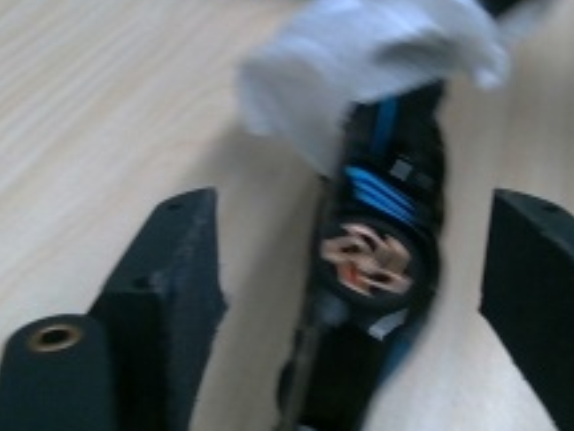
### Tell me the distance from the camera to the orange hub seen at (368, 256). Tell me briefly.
Looks like 0.095 m.

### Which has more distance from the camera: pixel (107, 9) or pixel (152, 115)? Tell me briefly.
Pixel (107, 9), by depth.

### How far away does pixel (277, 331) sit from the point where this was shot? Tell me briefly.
Depth: 0.174 m.

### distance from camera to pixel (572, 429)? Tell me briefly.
Maybe 0.075 m.

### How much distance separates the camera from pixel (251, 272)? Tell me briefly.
Approximately 0.185 m.

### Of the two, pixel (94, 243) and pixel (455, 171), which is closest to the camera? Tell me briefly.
Should be pixel (94, 243).

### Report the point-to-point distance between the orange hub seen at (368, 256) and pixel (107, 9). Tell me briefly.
~0.216 m

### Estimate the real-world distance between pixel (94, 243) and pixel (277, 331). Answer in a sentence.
It comes to 0.063 m.

